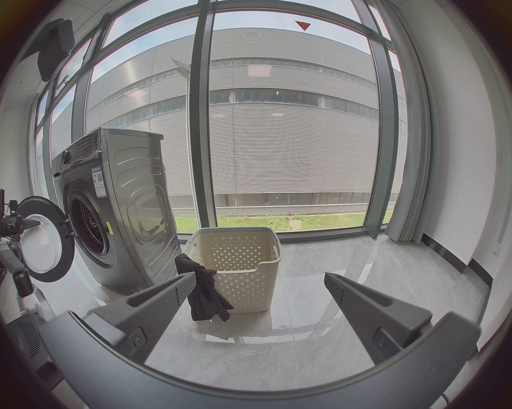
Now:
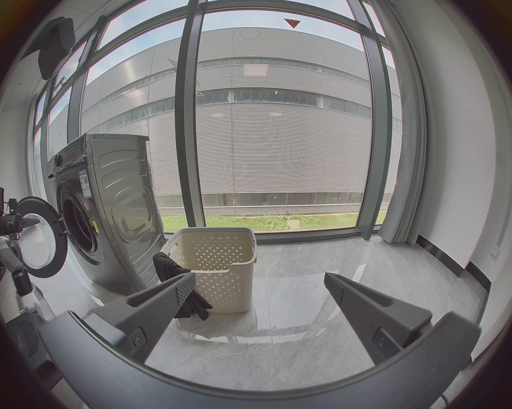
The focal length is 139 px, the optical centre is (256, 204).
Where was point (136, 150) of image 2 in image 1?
[148, 147]
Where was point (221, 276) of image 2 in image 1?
[247, 275]
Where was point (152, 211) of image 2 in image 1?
[165, 211]
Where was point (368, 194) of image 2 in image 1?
[375, 194]
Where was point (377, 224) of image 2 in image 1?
[384, 223]
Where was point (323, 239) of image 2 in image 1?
[332, 238]
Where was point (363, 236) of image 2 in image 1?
[371, 234]
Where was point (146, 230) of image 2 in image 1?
[160, 231]
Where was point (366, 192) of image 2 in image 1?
[373, 192]
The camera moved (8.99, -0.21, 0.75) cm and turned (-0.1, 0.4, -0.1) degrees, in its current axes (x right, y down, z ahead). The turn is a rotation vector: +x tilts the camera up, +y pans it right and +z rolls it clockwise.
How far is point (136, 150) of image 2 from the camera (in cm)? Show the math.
Match in image 1: (148, 147)
Lens distortion: too large to triangulate
Depth by eye: about 53.9 cm
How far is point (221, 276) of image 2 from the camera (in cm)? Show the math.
Match in image 1: (247, 275)
Lens distortion: too large to triangulate
Depth by eye: about 44.3 cm
